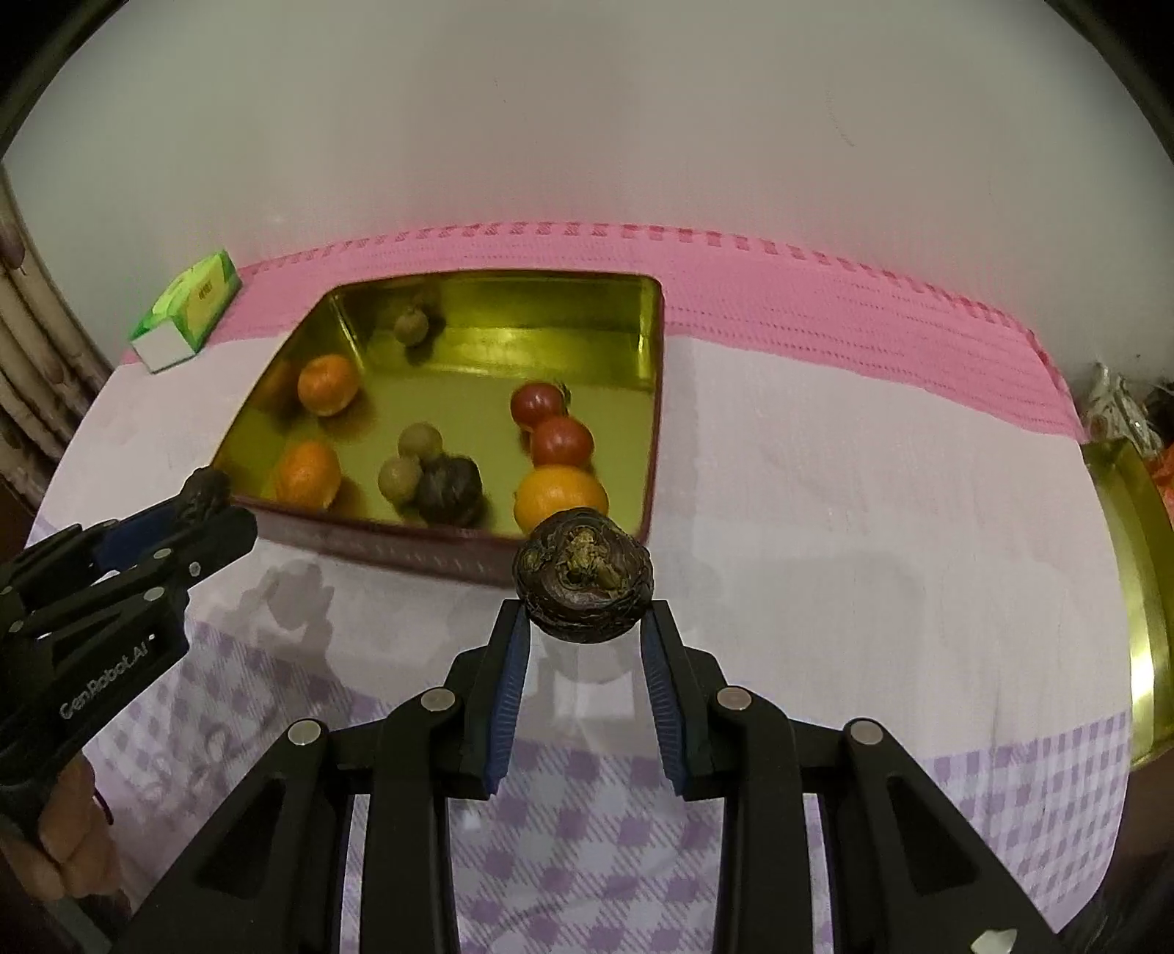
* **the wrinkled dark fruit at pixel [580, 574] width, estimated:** 3.7 cm.
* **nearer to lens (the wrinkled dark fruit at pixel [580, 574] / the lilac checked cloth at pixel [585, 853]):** The wrinkled dark fruit.
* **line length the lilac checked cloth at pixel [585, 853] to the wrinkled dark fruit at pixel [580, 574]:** 12.6 cm.
